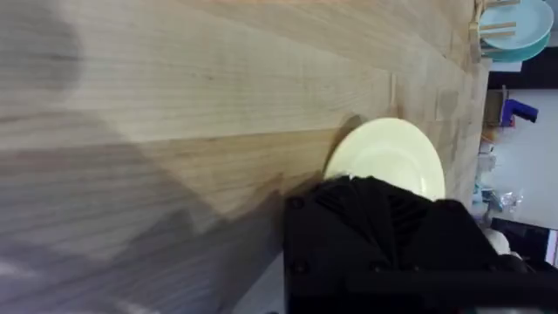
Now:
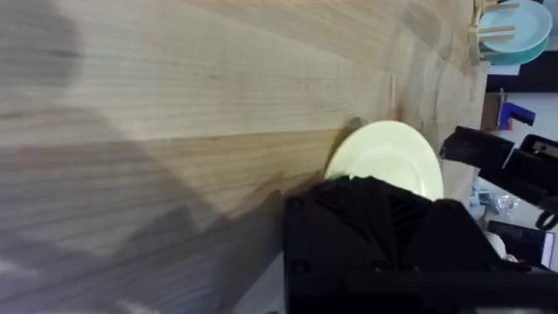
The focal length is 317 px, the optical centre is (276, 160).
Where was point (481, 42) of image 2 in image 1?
[482, 39]
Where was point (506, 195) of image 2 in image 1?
[510, 192]
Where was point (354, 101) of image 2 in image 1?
[353, 100]
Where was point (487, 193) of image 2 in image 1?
[490, 190]
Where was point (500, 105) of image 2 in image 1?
[503, 101]
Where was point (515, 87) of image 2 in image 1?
[517, 84]
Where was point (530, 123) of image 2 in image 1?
[533, 120]
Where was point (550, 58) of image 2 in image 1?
[552, 54]
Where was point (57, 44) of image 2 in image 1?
[54, 48]
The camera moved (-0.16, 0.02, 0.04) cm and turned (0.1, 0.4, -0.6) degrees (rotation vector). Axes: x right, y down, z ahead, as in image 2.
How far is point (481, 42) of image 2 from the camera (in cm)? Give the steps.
In image 1: (482, 39)
Lens distortion: small
Without the rotation = (482, 39) rotated by (-0.1, -0.4, 0.6) degrees = (480, 42)
Disparity in x = 480 − 481 = -1 px, too small to triangulate
Estimated depth ≈ 62.2 cm
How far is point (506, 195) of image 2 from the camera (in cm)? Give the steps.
In image 1: (510, 192)
Lens distortion: small
Without the rotation = (510, 192) rotated by (-0.1, -0.4, 0.6) degrees = (506, 195)
Disparity in x = 506 − 506 = 0 px, too small to triangulate
Estimated depth ≈ 239.9 cm
